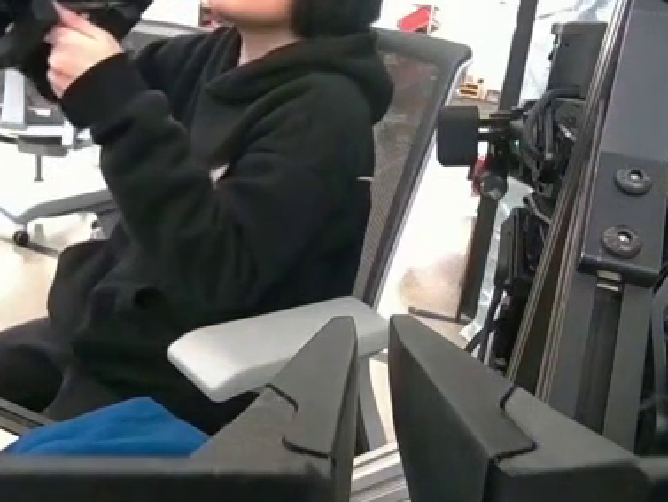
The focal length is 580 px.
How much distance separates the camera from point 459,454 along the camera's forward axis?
6.9 centimetres

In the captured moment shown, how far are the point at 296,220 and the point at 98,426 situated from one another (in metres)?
0.267

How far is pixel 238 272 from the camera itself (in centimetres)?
50.5

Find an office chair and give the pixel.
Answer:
(415, 107)

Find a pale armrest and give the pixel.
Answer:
(264,343)

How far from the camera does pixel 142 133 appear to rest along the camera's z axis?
47.2cm

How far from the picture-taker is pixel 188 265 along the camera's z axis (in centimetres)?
49.2

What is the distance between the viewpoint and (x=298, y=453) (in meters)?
0.058

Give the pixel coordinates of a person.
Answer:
[229, 178]

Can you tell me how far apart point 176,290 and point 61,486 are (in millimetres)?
480

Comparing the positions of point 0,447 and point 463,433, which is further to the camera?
point 0,447

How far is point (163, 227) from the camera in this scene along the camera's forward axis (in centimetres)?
48.6

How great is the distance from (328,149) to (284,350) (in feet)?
0.688

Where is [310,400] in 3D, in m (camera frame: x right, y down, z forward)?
(-0.003, 0.018, 0.071)

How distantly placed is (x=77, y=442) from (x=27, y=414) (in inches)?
3.38

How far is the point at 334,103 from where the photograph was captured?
53.8cm

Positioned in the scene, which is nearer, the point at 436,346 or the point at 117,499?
the point at 117,499

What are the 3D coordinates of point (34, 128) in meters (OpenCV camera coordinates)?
(-1.263, -0.515, 2.365)

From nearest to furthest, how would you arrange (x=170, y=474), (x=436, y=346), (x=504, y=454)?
(x=170, y=474) → (x=504, y=454) → (x=436, y=346)

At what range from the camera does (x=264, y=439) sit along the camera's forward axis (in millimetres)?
61
